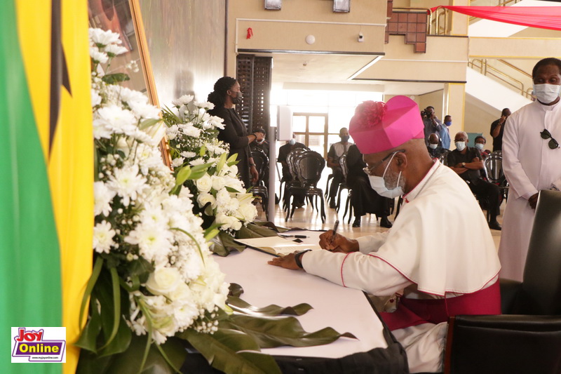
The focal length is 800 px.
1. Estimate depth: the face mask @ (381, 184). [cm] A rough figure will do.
291 centimeters
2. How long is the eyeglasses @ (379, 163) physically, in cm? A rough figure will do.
17 centimeters
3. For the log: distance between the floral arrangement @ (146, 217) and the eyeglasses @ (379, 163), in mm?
1133 millimeters
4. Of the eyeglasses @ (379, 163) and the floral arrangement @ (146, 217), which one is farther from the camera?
the eyeglasses
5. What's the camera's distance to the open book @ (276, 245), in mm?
3059 millimeters
